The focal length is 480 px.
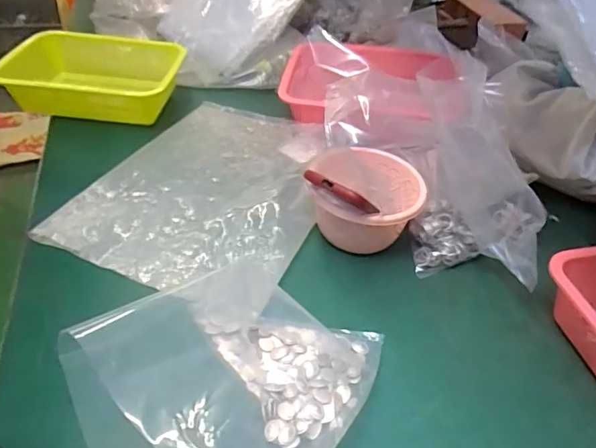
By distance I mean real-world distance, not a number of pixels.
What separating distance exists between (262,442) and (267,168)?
0.41m

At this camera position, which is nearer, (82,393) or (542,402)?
(82,393)

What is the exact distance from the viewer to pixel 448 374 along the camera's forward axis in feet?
1.64

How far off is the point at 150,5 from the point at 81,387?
86.4cm

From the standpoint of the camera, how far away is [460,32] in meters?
1.05

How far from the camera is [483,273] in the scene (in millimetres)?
619

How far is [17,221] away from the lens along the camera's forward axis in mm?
1802

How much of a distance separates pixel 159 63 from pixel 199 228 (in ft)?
1.41

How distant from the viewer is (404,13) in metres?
0.94

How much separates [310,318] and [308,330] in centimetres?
1.7

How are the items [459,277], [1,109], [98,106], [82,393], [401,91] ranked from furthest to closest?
[1,109], [98,106], [401,91], [459,277], [82,393]

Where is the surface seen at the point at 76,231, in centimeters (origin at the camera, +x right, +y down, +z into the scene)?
(-27.1, 0.9, 60.2)

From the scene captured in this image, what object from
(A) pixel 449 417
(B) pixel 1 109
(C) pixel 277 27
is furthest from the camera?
(B) pixel 1 109

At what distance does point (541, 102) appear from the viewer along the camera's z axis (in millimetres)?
731

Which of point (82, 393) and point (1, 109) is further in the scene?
point (1, 109)

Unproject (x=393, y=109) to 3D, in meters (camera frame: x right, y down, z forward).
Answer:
(0.137, -0.163, 0.685)

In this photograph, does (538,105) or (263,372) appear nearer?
(263,372)

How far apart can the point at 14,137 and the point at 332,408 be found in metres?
2.15

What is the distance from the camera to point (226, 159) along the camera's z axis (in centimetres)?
75.5

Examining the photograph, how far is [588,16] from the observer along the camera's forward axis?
2.270 ft

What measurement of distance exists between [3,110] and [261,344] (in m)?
2.09

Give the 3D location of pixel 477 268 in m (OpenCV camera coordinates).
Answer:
(0.236, 0.058, 0.624)

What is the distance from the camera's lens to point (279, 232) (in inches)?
24.41
